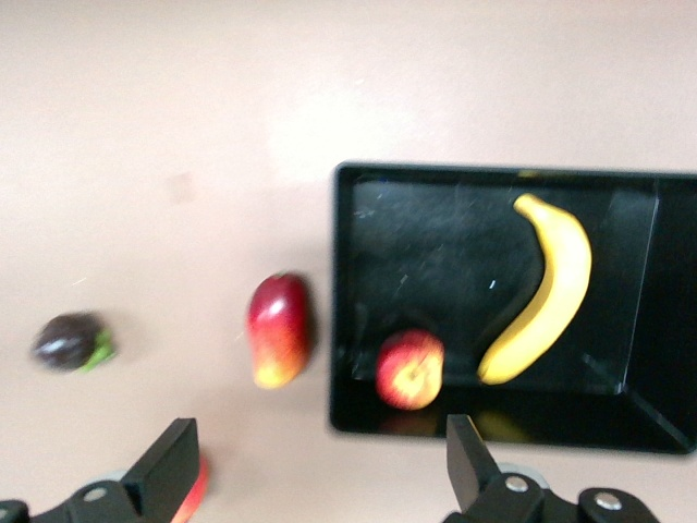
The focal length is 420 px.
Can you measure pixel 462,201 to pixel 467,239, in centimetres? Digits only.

3.9

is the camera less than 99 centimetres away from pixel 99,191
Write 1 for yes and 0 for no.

1

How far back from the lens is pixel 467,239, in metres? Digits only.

0.432

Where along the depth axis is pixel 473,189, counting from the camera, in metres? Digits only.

0.420

